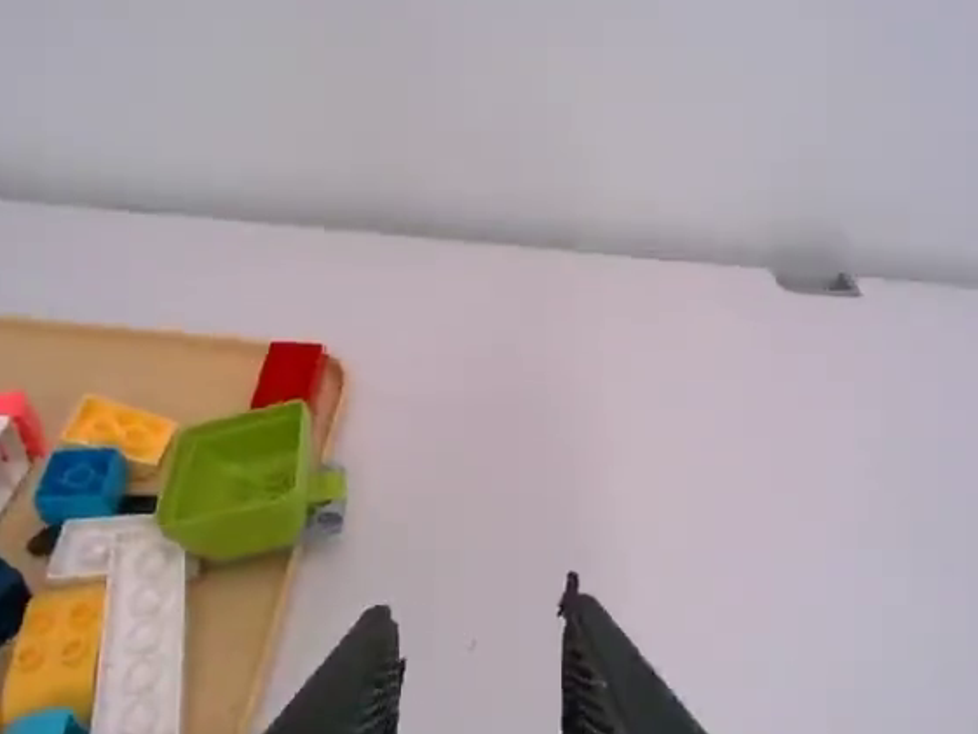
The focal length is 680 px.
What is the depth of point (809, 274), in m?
0.58
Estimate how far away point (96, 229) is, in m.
0.54
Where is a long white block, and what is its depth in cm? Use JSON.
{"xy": [140, 661], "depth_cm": 27.1}
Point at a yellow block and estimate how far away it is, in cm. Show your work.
Position in the image: (53, 652)
Edges: (14, 645), (97, 657)
Size in pixels = sqrt((97 - 14)**2 + (657 - 645)**2) = 84 px
Real size ~ 3.4 cm
Depth = focal length * real size / size in pixels = 680 * 3.4 / 84 = 27.5 cm
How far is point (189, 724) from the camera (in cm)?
27.0
